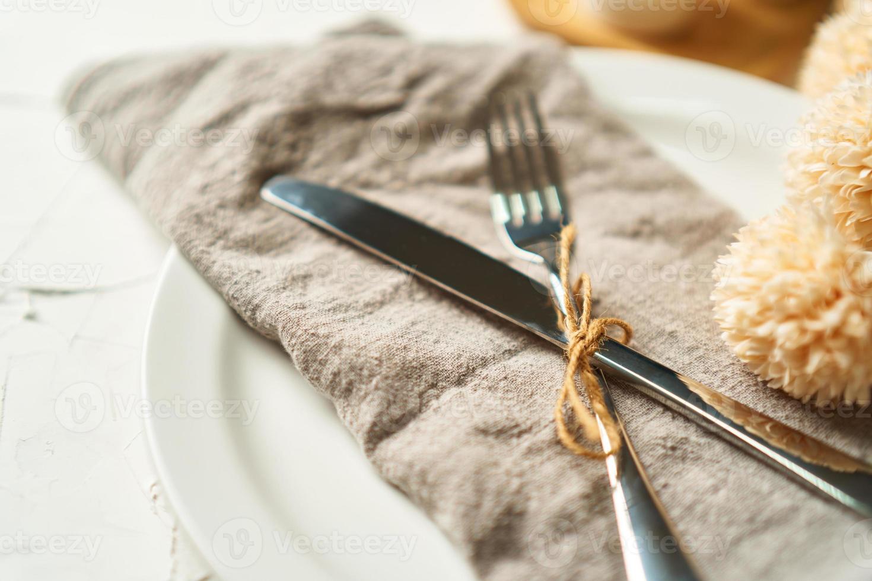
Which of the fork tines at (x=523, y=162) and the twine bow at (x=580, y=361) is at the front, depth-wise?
the twine bow
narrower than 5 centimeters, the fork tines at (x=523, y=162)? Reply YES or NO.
YES
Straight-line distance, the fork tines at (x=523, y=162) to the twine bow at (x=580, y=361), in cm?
Close to 8.7 centimeters.
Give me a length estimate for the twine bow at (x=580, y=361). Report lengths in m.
It measures roughly 0.055 meters.
